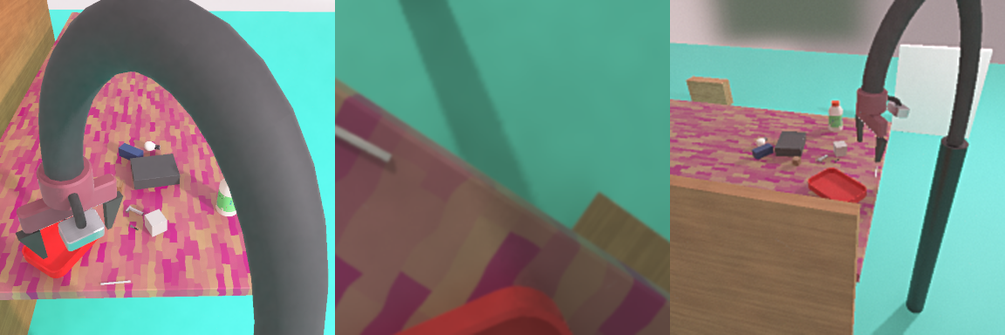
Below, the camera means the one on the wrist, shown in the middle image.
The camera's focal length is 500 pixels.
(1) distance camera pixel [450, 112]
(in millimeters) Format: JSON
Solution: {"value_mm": 1125}
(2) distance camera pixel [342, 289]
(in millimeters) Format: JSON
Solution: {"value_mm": 208}
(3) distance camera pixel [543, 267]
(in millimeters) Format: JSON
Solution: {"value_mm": 217}
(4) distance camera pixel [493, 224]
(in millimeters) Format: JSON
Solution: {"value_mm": 211}
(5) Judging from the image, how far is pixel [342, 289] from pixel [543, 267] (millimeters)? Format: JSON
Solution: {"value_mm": 86}
